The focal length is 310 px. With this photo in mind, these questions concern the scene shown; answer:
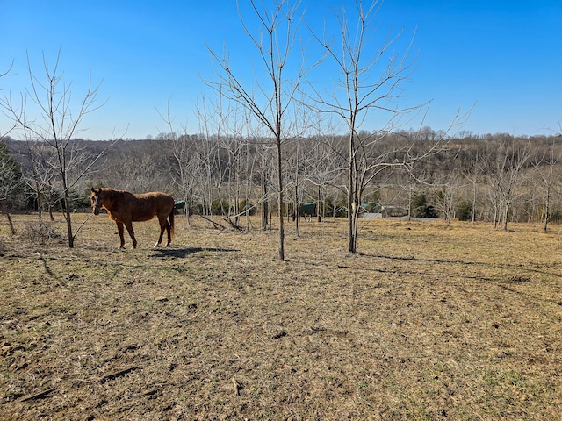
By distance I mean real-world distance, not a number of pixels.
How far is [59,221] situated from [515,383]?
17.0 metres

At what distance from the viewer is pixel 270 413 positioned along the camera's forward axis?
2.32m

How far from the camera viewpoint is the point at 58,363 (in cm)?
282

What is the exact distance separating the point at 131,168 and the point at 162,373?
2740 cm

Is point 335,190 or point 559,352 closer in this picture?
point 559,352

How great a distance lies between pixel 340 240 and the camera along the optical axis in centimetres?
1043

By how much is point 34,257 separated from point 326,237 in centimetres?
828

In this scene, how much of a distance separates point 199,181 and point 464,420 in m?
13.1

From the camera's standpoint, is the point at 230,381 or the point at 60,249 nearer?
the point at 230,381

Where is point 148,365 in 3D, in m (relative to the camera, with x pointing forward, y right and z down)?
(2.86, -1.20, 1.41)

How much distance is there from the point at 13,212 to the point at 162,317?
2147 centimetres

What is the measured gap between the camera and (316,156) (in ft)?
40.4

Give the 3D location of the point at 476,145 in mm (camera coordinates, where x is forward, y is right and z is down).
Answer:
(40719, 25301, -8471)

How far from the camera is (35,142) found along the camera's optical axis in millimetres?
10031

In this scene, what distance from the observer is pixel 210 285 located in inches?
200

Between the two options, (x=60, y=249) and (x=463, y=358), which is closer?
(x=463, y=358)

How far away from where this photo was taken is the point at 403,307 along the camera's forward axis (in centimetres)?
448

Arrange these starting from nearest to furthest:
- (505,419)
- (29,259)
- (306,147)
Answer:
(505,419) < (29,259) < (306,147)

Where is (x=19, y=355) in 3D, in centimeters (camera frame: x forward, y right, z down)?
(290, -241, 134)

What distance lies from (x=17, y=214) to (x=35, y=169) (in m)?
11.0

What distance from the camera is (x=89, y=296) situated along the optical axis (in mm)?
4363

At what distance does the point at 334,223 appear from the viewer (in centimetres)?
1889

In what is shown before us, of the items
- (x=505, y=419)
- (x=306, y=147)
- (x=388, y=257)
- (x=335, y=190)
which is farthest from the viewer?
(x=335, y=190)
